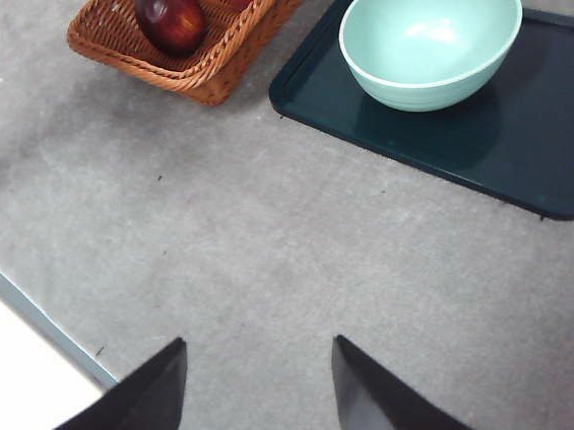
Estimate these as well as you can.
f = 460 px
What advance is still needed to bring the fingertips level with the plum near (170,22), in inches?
About 14.3 inches.

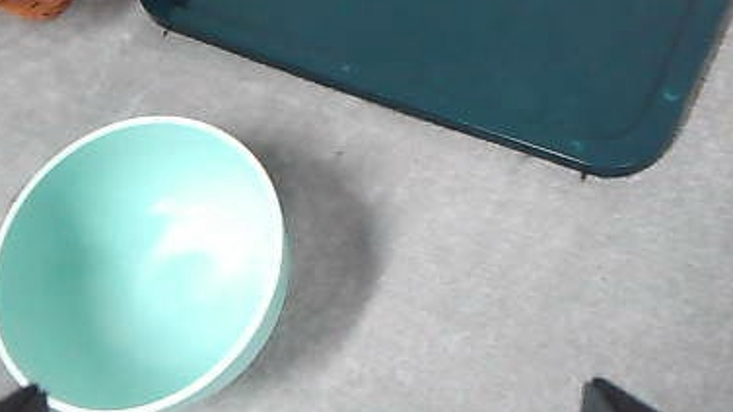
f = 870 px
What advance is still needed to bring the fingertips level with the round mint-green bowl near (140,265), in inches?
About 9.8 inches.

